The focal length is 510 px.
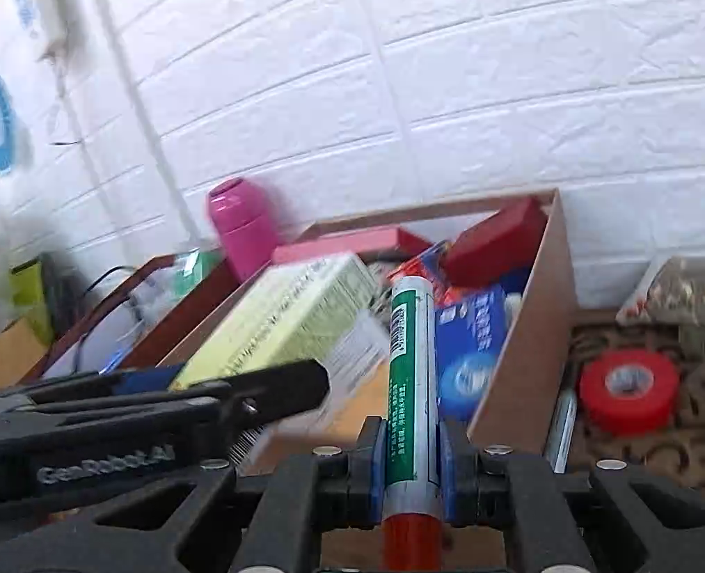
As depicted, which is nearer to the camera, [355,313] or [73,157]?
[355,313]

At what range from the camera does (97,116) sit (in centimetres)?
63.8

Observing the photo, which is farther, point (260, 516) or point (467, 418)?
point (467, 418)

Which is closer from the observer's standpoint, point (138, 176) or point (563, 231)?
point (563, 231)

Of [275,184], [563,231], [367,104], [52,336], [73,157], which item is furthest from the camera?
[52,336]

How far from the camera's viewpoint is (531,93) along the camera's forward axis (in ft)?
1.284

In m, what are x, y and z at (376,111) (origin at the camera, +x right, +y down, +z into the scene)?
(0.020, -0.161, 0.464)

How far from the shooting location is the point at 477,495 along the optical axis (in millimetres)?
92

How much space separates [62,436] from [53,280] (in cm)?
82.9

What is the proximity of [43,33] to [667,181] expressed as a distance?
733 mm

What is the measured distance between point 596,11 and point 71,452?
0.420 meters

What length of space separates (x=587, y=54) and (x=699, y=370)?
25.3cm

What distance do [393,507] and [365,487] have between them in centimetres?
1.7

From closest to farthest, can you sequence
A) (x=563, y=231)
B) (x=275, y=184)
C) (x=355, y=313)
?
(x=355, y=313) < (x=563, y=231) < (x=275, y=184)

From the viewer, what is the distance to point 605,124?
374mm

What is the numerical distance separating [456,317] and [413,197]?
177 millimetres

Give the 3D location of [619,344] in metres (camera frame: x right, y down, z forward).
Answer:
(0.216, 0.047, 0.383)

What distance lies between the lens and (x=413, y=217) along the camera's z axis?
0.499m

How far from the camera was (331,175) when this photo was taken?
0.525 metres

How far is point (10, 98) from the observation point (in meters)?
0.727

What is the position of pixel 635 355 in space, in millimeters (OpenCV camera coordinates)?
(207, 50, 340)

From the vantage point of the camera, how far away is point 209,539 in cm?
7.2

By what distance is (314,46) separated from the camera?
0.456 meters
